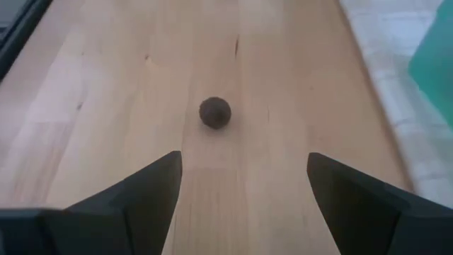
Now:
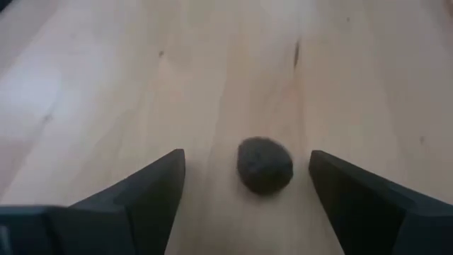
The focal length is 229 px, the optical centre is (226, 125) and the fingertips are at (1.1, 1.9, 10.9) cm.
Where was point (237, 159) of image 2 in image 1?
[199, 112]
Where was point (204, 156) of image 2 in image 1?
[182, 115]
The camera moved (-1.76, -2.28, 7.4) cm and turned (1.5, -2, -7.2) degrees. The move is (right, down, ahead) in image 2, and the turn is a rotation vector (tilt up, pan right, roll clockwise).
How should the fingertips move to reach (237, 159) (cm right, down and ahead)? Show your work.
Match in image 1: (199, 112)
Lens distortion: small
With the camera's turn undone = (199, 112) rotated by (-1.5, 2, 7.2) degrees = (209, 115)
Disparity in y = 115 - 159 = -44 px
Pixels from centre = 115 - 125 = -10 px
Depth = (focal length · move down - pixels from centre · move ahead) / disparity = (229 · (-2.28) - (-10) · 7.4) / (-44) = (-522.12 - (-74)) / (-44) = -448.12 / (-44) = 10.2 cm
Right of the camera = (x - centre x) · depth / focal length = (237 - 226) · 10.2 / 229 = 0.5 cm
Down from the camera = (y - centre y) · depth / focal length = (159 - 125) · 10.2 / 229 = 1.5 cm
Offset = (right, down, depth) - fingertips = (0.5, 1.5, 10.2) - (1.1, 1.9, 10.9) = (-0.6, -0.4, -0.7) cm
Would closing now pinch that exact spot? yes
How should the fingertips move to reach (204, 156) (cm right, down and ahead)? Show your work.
Match in image 1: (182, 115)
Lens distortion: small
With the camera's turn undone = (182, 115) rotated by (-1.5, 2, 7.2) degrees = (191, 116)
Disparity in y = 116 - 156 = -40 px
Pixels from centre = 116 - 125 = -9 px
Depth = (focal length · move down - pixels from centre · move ahead) / disparity = (229 · (-2.28) - (-9) · 7.4) / (-40) = (-522.12 - (-66.6)) / (-40) = -455.52 / (-40) = 11.4 cm
Right of the camera = (x - centre x) · depth / focal length = (204 - 226) · 11.4 / 229 = -1.1 cm
Down from the camera = (y - centre y) · depth / focal length = (156 - 125) · 11.4 / 229 = 1.5 cm
Offset = (right, down, depth) - fingertips = (-1.1, 1.5, 11.4) - (1.1, 1.9, 10.9) = (-2.2, -0.4, 0.5) cm
Would closing now pinch that exact spot? maybe
